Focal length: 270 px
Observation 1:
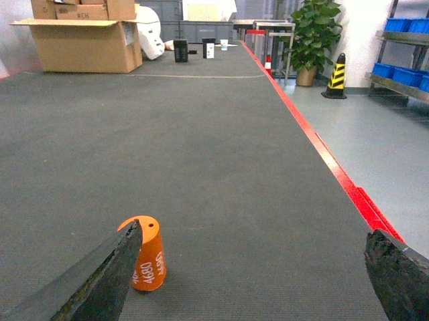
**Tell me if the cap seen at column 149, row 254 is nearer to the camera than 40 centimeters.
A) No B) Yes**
B) Yes

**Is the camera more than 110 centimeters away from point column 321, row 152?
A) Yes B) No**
B) No

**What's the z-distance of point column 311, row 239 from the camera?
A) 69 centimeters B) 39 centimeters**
B) 39 centimeters

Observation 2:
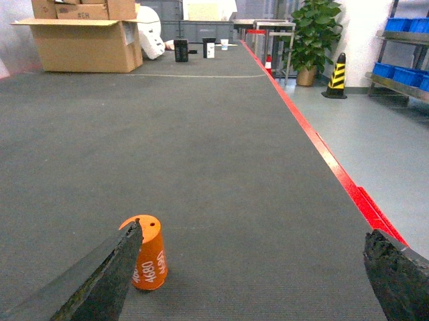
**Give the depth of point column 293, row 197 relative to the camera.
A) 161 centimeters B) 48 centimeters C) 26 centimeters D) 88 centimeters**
B) 48 centimeters

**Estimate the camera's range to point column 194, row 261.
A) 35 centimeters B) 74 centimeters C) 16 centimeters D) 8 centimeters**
A) 35 centimeters

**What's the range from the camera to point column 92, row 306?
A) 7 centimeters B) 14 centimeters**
A) 7 centimeters

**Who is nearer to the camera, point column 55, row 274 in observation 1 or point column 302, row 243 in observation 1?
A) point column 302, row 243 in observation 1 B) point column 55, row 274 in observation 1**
B) point column 55, row 274 in observation 1

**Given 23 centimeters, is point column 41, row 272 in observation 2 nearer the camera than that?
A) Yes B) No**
B) No

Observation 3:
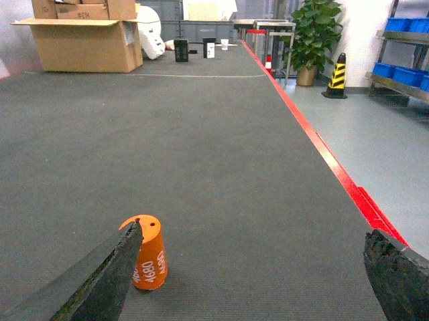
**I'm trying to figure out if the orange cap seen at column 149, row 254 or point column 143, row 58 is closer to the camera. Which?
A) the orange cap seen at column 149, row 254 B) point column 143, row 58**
A) the orange cap seen at column 149, row 254

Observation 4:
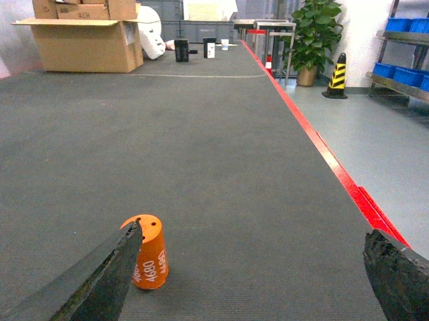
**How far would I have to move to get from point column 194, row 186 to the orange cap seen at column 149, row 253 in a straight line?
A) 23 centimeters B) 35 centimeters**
A) 23 centimeters

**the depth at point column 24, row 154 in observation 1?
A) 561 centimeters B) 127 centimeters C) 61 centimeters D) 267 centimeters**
C) 61 centimeters

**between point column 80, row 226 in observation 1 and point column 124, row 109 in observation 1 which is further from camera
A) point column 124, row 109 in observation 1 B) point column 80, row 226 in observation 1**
A) point column 124, row 109 in observation 1

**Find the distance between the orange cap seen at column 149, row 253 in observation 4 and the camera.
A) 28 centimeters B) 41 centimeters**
A) 28 centimeters

